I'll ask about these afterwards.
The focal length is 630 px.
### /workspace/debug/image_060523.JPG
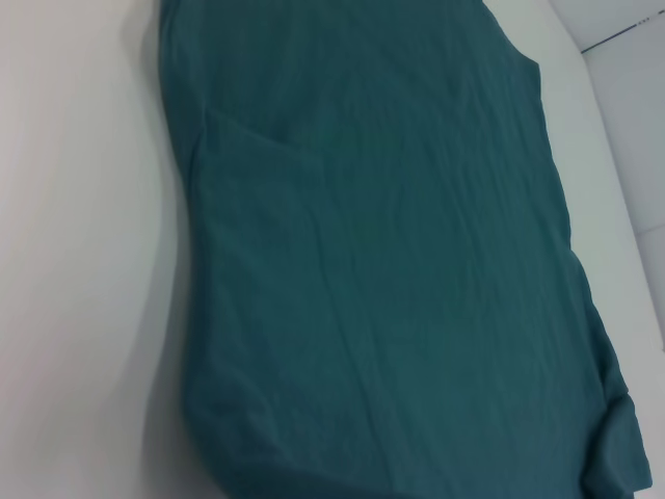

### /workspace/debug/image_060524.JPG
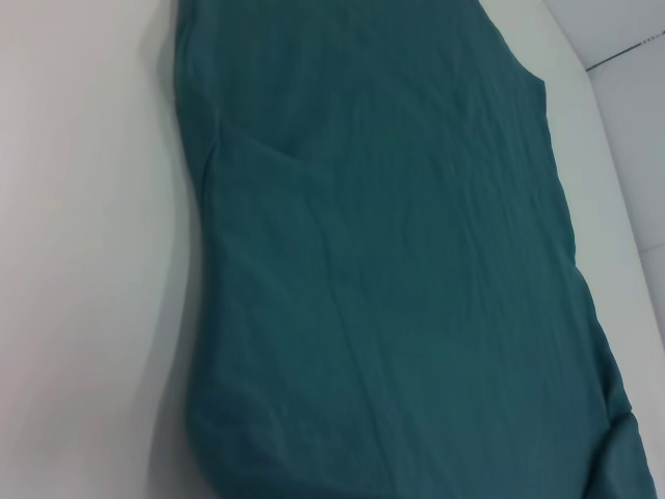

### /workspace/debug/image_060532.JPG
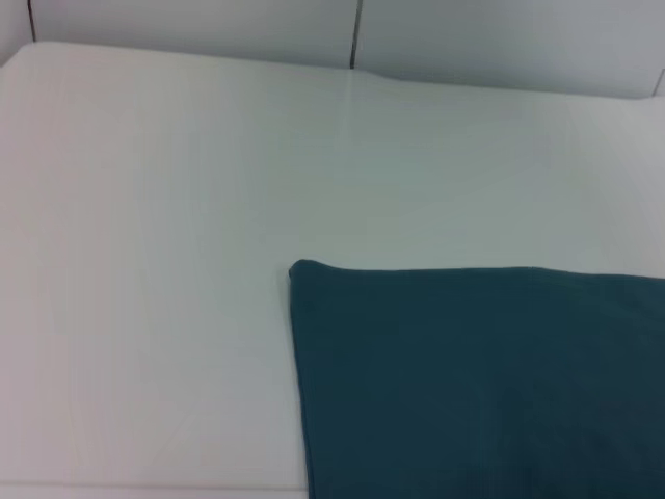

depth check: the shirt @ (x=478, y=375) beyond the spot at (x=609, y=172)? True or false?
False.
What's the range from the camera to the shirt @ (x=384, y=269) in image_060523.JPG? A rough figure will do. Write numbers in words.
Thirty-four centimetres.
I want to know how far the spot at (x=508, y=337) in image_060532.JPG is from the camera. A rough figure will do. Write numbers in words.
Forty centimetres.
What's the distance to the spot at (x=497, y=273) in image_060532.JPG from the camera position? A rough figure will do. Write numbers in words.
Forty-five centimetres.
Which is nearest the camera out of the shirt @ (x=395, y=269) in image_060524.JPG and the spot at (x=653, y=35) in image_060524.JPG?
The shirt @ (x=395, y=269) in image_060524.JPG.
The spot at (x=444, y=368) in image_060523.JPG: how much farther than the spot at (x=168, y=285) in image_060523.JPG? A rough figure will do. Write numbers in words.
Thirteen centimetres.
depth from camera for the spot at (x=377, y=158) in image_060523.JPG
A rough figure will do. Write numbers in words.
Thirty-eight centimetres.
